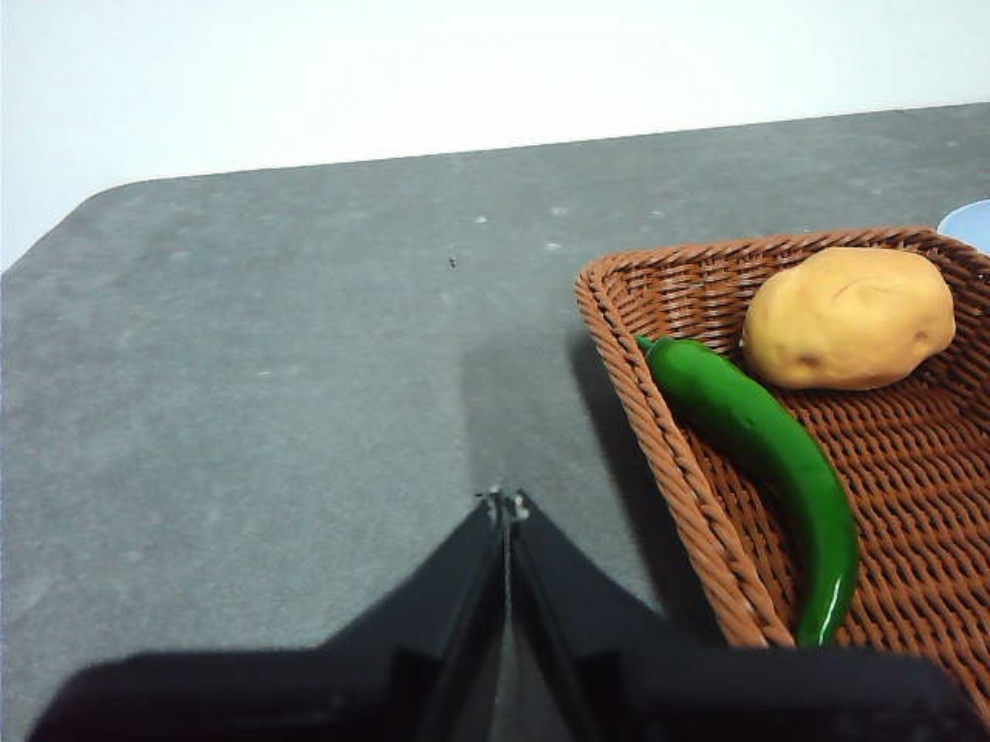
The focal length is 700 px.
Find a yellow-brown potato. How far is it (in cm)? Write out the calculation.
Pixel: (843, 320)
Opposite edges: (746, 318), (953, 318)
Apparent size = 953 - 746 = 207 px
Real size ≈ 8.6 cm
Distance = focal length * real size / apparent size = 700 * 8.6 / 207 = 29.1 cm
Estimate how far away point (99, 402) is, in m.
0.374
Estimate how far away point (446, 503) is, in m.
0.297
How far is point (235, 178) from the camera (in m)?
0.681
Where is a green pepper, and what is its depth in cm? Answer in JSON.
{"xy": [737, 416], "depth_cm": 27.7}
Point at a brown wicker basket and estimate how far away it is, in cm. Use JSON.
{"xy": [905, 444], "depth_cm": 29.4}
